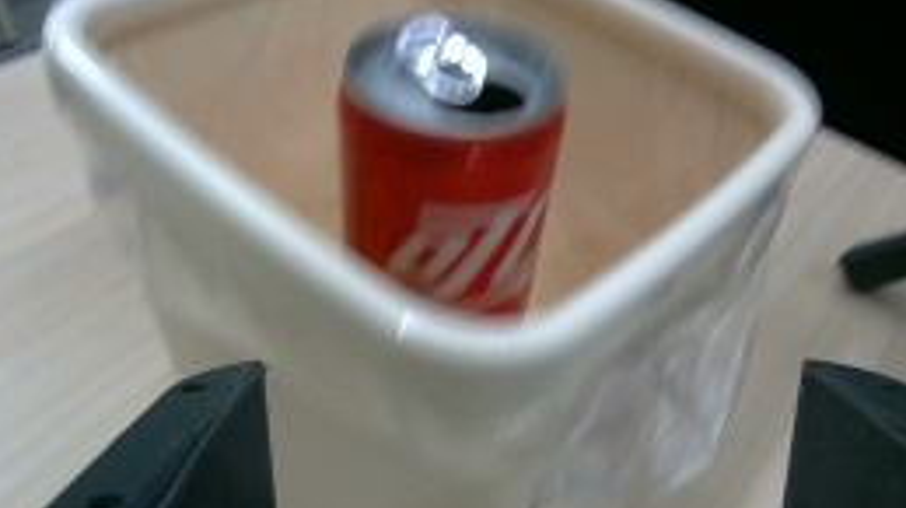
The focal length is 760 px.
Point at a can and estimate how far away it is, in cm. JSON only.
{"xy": [453, 183], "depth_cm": 17.9}
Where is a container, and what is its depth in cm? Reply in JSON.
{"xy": [260, 320], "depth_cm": 16.9}
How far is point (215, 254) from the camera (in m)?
0.16
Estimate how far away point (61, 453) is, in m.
0.28
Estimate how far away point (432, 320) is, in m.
0.14
